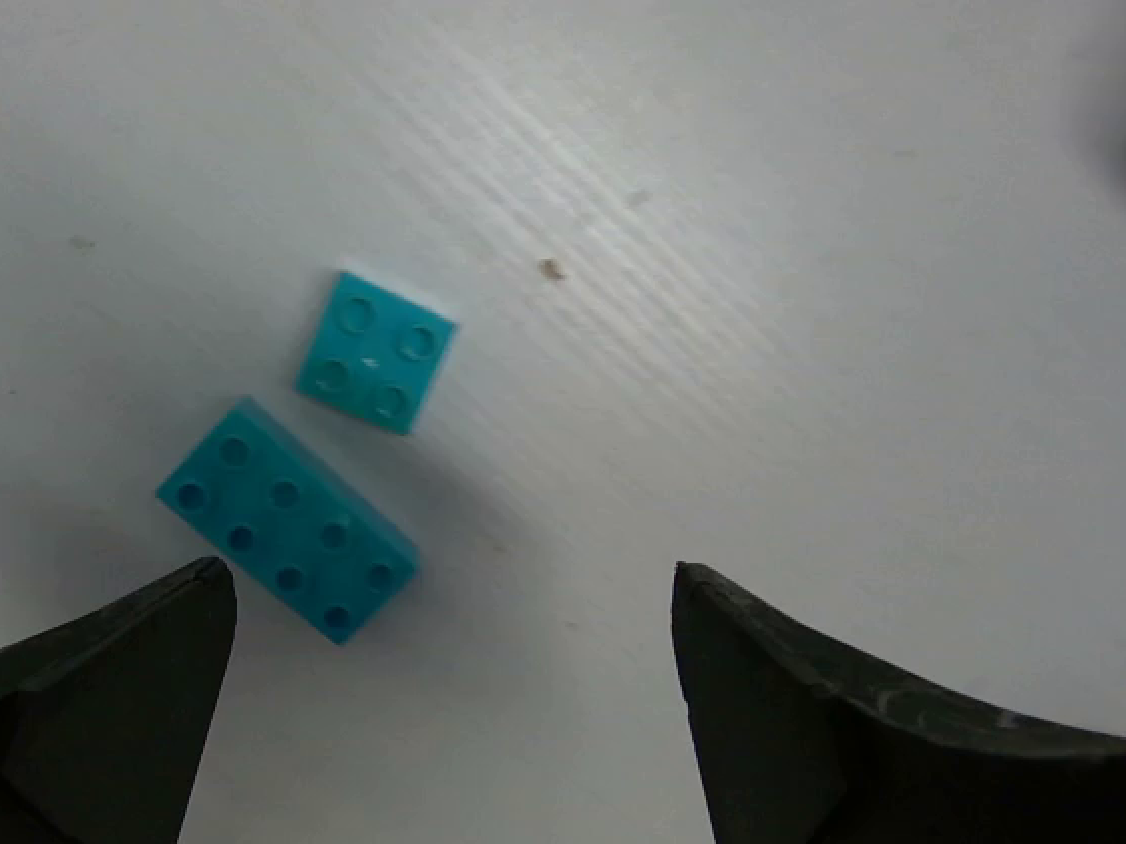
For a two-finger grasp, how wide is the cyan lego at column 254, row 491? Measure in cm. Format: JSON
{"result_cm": 3.3}

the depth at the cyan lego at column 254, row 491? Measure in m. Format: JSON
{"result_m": 0.198}

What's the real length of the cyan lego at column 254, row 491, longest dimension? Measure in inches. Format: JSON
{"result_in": 2.4}

